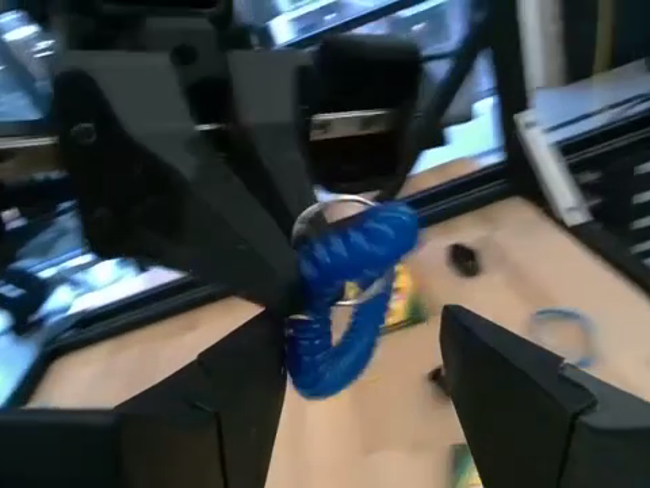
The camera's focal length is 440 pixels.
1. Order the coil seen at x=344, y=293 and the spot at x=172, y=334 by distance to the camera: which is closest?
the coil seen at x=344, y=293
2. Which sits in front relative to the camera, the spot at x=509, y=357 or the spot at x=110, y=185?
the spot at x=509, y=357
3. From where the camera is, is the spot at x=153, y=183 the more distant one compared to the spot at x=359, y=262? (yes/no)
yes
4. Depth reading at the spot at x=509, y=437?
7.4 centimetres
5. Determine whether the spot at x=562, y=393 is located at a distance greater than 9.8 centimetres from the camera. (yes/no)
no
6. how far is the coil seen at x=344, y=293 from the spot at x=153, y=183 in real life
5.6 centimetres
